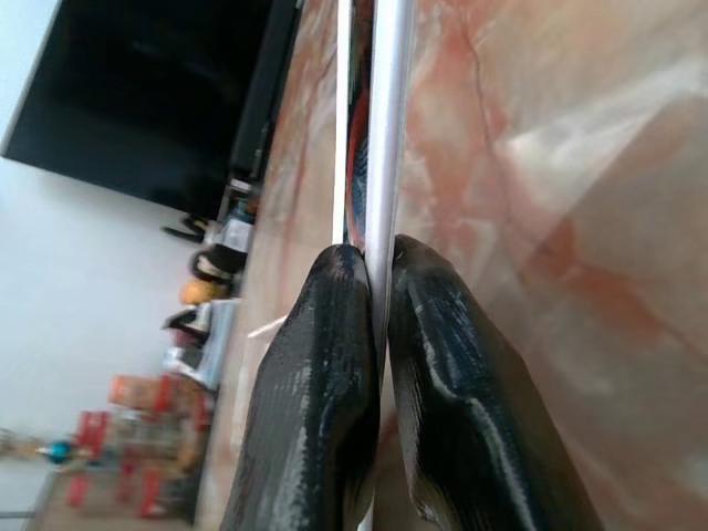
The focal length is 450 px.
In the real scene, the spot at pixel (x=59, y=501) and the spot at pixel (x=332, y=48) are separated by 110 cm, point to point.
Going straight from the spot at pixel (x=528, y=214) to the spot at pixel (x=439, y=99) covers 11 cm.
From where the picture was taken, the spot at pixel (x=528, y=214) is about 17 cm away.
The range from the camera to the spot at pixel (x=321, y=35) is 51 cm.
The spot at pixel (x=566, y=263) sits 15 cm from the camera.
